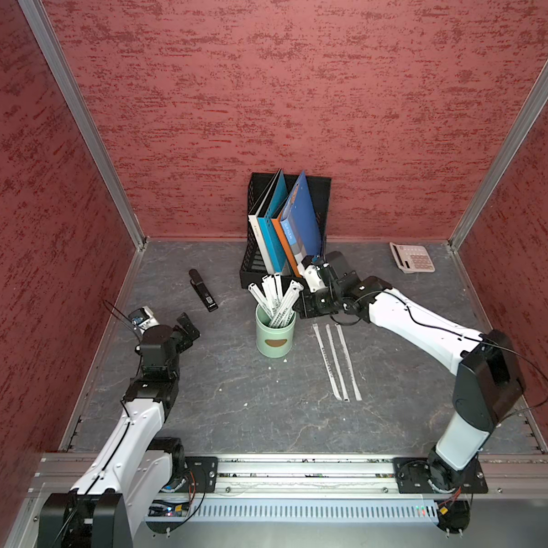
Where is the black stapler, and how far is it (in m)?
(196, 281), 1.065 m
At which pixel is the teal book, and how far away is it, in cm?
(266, 225), 87.9 cm
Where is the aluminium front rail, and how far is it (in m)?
(272, 478), 0.766 m
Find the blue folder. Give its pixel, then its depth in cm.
(303, 228), 101.8 cm
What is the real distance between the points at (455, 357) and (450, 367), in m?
0.028
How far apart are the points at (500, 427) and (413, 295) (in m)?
0.417
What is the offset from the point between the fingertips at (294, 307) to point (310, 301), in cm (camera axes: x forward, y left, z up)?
-9.4, -3.4, 2.5
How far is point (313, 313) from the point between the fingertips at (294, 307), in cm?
10.3
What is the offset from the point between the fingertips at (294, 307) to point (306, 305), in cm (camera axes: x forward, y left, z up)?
-10.4, -2.5, 1.6
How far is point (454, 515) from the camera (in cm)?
72.7
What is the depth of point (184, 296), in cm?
107.3
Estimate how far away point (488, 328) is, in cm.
106.6
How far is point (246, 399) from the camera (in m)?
0.870
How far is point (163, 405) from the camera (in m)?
0.600
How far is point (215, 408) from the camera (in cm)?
85.3
